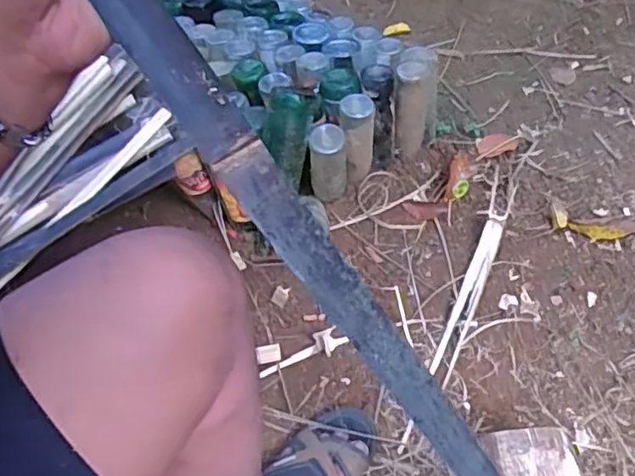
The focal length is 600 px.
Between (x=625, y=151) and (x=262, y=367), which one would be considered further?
(x=625, y=151)

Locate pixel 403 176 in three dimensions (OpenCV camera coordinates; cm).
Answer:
(16.2, -11.4, 109.5)

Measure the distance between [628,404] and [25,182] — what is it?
3.150ft

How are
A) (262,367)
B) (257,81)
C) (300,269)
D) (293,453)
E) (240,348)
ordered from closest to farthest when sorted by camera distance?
(300,269)
(240,348)
(293,453)
(262,367)
(257,81)

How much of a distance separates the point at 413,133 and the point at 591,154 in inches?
14.25

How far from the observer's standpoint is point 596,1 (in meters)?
1.526

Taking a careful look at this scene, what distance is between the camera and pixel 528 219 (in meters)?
1.025

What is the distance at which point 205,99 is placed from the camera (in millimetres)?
339

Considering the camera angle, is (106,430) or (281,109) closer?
(106,430)

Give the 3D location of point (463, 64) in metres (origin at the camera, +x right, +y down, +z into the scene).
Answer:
(0.343, -0.407, 1.358)

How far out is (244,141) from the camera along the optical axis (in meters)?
0.353

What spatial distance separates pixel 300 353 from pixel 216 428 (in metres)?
0.405

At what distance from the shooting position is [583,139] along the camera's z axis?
1.145m

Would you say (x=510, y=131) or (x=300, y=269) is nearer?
(x=300, y=269)

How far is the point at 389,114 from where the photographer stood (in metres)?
1.048

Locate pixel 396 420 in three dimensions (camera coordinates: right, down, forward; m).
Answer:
(0.112, 0.258, 0.833)

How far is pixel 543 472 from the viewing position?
643 millimetres

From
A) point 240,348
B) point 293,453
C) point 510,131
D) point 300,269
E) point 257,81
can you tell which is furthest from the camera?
point 510,131

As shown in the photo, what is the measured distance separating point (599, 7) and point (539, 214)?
81.9cm

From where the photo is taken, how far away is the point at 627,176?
41.90 inches

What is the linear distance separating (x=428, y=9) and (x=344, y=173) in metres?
0.743

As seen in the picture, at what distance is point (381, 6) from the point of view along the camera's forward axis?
5.188 feet

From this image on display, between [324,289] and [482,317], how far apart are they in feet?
1.903
